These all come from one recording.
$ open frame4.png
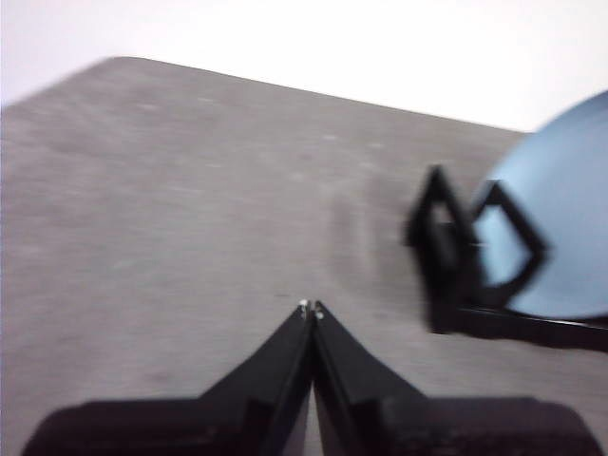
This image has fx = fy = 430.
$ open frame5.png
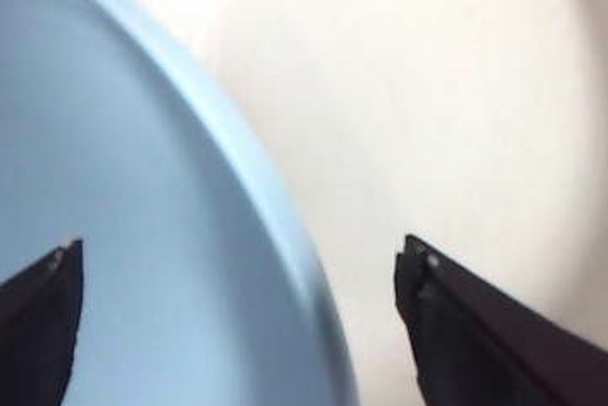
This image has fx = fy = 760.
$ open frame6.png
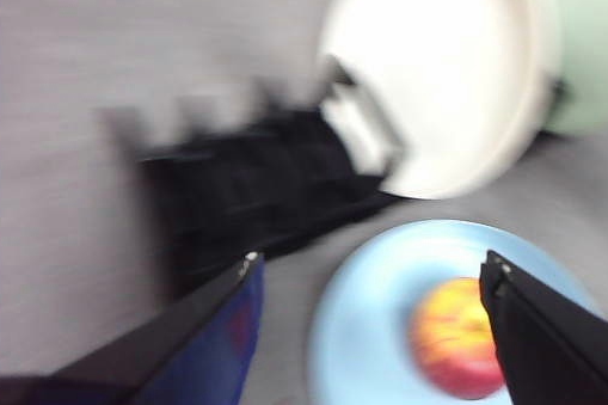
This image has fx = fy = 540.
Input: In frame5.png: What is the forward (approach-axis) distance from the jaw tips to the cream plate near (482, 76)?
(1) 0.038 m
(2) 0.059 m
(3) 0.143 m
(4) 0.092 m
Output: 4
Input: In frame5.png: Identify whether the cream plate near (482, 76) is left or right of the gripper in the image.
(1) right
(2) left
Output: 1
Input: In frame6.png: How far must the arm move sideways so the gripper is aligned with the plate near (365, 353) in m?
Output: left 0.006 m
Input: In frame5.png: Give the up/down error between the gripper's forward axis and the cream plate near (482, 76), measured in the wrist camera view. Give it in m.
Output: up 0.004 m
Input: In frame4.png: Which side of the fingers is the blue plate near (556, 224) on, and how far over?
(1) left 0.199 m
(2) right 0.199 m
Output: 2
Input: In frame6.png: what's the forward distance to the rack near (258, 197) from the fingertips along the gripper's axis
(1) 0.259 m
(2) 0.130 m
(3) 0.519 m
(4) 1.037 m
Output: 1
